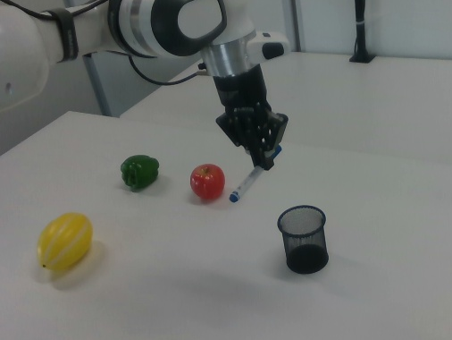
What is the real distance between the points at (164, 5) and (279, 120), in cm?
24.6
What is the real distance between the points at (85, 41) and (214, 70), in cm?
17.9
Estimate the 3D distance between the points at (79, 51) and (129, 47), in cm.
6.4
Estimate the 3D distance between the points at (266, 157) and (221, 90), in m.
0.14
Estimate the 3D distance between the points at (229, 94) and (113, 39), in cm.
17.8
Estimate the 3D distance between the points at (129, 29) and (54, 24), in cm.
8.9
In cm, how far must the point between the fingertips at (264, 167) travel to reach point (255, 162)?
2.0
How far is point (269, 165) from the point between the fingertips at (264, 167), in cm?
2.1
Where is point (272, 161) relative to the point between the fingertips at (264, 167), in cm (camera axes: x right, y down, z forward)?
1.2, -1.0, -1.6
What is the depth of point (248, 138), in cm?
87.9
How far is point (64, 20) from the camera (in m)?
0.69
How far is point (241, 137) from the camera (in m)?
0.88
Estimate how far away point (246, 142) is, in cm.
88.4
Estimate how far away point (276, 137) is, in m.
0.84
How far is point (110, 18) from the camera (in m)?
0.73
